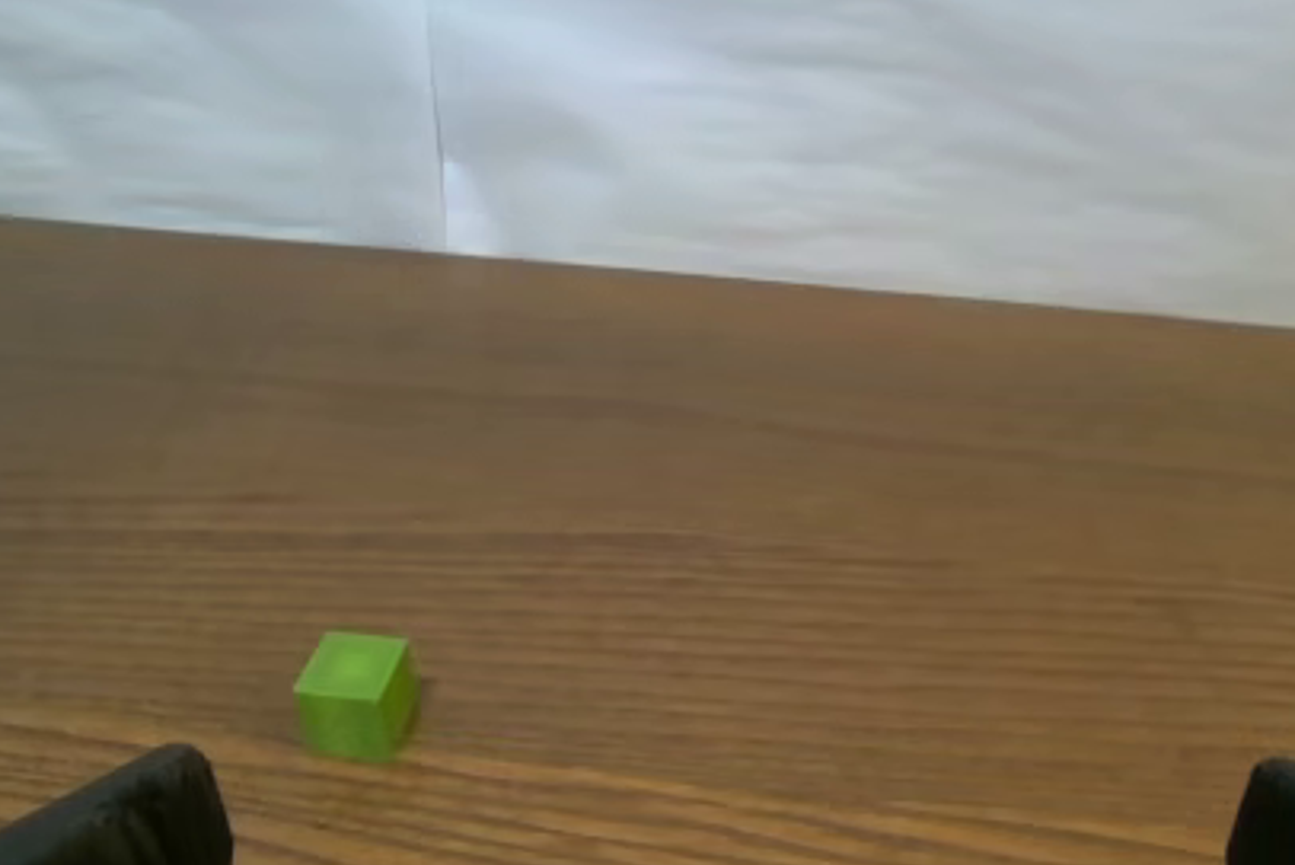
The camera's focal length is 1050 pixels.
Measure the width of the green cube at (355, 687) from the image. 3.5 cm
